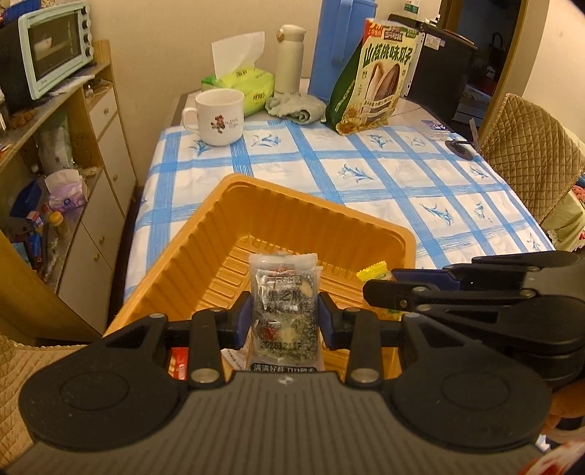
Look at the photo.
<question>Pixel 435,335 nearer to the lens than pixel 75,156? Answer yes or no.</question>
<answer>yes</answer>
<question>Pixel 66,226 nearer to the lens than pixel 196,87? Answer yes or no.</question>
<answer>yes</answer>
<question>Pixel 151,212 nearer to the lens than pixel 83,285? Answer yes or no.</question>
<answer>yes</answer>
